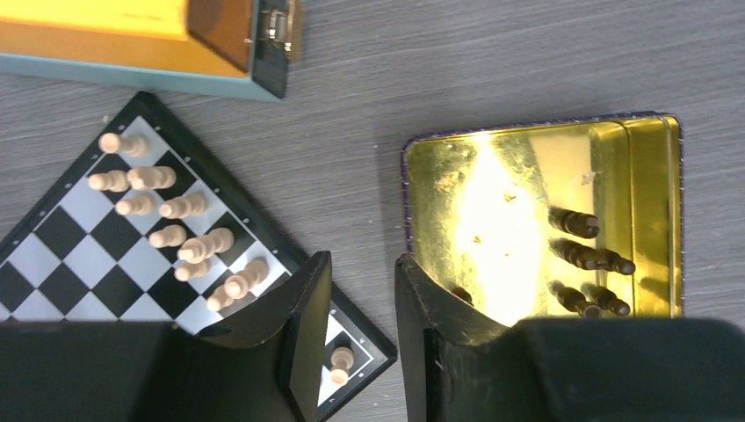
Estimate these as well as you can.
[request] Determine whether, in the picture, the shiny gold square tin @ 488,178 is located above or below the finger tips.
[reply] Above.
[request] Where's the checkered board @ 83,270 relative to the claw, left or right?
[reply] Left.
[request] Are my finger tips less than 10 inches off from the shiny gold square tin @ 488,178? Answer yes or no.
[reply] Yes.
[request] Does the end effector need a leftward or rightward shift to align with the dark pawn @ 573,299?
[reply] Right.
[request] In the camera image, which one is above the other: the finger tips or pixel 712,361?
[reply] The finger tips.
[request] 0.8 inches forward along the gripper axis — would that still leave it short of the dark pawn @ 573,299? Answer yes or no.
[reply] Yes.
